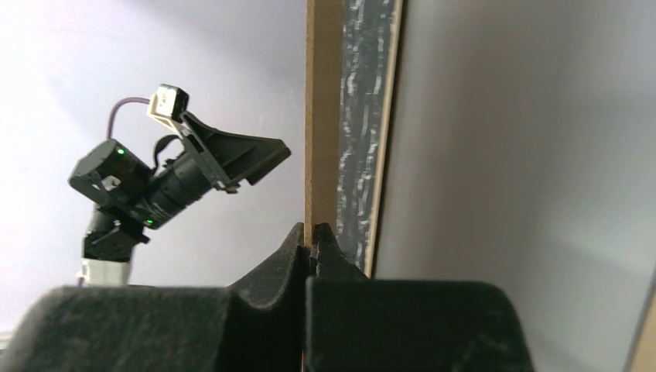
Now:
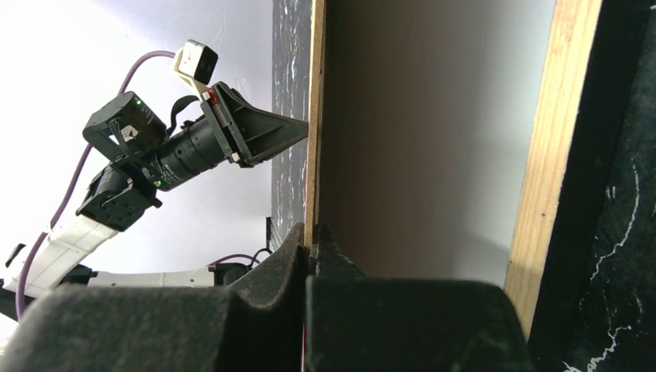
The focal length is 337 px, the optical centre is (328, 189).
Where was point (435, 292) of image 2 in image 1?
on the gripper
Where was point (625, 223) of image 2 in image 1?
out of view
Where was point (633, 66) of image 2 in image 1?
out of view
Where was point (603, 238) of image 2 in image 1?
out of view
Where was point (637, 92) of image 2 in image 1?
out of view
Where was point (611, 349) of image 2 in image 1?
out of view
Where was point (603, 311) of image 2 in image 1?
out of view
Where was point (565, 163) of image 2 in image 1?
out of view
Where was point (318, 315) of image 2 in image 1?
on the gripper
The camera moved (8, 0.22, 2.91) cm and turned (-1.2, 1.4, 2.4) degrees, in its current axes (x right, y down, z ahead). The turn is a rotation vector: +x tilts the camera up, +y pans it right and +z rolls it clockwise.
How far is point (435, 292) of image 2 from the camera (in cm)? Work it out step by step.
In image 1: it moves with the camera, so can't triangulate
Depth ≈ 3.3 cm
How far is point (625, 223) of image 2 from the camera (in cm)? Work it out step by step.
In image 1: out of view, so can't triangulate
Depth ≈ 10.8 cm
